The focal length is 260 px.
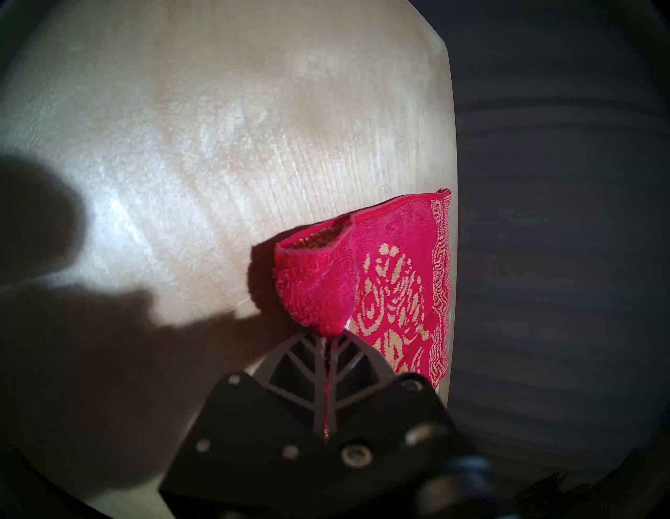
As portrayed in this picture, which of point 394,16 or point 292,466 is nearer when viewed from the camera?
point 292,466

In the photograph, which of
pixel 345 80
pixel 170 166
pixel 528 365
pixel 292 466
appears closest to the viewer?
pixel 292 466

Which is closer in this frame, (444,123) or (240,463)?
(240,463)

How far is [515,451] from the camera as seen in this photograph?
1.07 meters

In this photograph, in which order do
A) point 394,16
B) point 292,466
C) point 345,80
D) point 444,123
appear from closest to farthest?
point 292,466 → point 345,80 → point 394,16 → point 444,123

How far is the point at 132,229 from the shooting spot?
0.249 feet

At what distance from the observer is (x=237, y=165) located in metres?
0.10

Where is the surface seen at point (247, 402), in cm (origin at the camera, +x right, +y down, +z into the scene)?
(-2.4, 4.1, 6.8)

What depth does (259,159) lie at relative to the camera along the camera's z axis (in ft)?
0.37

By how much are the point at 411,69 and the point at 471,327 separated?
3.592 feet

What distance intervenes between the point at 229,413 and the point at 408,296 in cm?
21.1

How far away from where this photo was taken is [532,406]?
0.97 meters

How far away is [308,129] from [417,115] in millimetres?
184

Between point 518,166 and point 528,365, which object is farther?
point 528,365

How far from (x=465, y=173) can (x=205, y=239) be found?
100.9cm

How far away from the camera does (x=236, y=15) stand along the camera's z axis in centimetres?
9.1

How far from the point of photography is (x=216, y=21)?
0.280 ft

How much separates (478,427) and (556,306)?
2.584 feet

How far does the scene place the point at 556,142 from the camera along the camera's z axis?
0.68 meters

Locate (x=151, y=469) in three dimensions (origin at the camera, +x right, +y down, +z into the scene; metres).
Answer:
(-0.073, 0.086, 0.081)

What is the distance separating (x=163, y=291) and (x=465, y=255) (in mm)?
1089

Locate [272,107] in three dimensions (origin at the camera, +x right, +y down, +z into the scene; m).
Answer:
(-0.027, -0.071, 0.115)

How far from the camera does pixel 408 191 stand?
0.835ft
